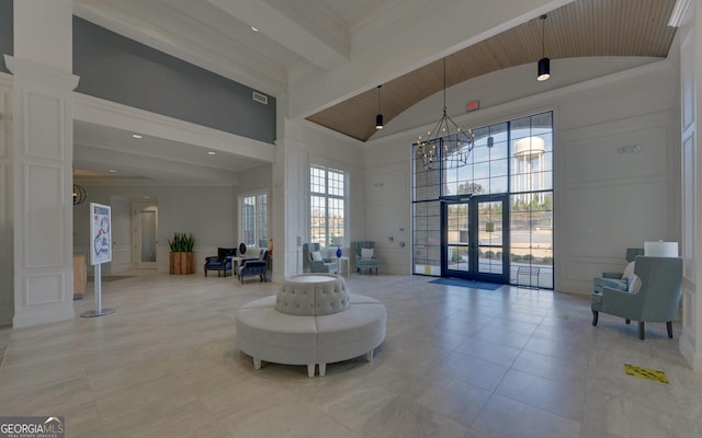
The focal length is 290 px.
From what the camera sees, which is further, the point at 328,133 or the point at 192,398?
the point at 328,133

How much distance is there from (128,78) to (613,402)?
8.15 m

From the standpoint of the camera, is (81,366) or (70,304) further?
(70,304)

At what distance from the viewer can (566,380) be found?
2.77 meters

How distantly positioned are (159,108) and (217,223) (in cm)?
493

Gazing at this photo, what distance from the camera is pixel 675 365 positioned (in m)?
3.09

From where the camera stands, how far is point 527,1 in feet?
12.5

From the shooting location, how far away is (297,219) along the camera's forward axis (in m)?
7.95

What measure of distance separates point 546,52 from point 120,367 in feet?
30.0

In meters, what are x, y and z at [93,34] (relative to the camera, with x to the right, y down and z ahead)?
(-4.46, -3.20, 5.04)

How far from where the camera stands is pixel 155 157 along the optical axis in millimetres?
7699

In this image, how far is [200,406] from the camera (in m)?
2.37

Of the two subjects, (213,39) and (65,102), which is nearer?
(65,102)

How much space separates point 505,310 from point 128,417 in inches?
207

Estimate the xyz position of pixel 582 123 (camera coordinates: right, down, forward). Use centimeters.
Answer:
(504, -208, 631)

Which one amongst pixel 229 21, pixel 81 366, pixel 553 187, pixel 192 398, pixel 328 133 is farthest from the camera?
pixel 328 133

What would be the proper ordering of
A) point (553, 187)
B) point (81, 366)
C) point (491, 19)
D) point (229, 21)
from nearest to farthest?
point (81, 366)
point (491, 19)
point (229, 21)
point (553, 187)

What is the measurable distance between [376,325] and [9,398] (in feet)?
10.8

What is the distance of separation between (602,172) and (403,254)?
526 cm

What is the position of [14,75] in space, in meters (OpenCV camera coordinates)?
(-4.85, -2.08, 4.19)

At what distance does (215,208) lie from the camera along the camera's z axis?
398 inches

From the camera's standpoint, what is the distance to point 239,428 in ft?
6.89

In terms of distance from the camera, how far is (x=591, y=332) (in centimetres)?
404
